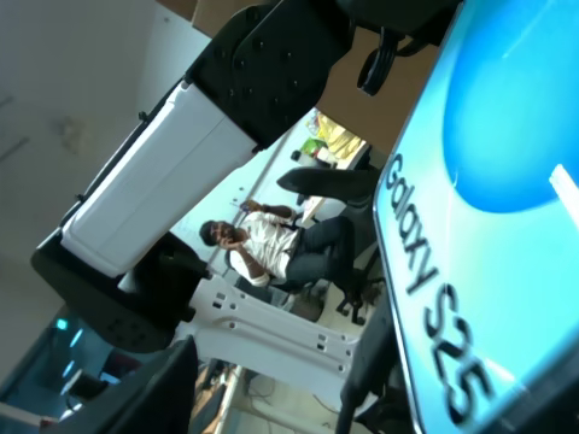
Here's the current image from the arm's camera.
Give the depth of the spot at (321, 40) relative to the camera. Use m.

The distance between the lens and the spot at (321, 40) is 0.182 m.

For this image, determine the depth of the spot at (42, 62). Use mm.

In this image, the depth of the spot at (42, 62) is roughly 2667 mm.

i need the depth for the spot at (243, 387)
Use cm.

In this image, the depth of the spot at (243, 387) is roughly 148.7 cm.

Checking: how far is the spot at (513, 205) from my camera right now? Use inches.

In camera coordinates, the spot at (513, 205) has a depth of 1.7 in.

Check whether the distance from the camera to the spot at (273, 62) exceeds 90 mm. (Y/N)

Y

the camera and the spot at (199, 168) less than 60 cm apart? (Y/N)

Y

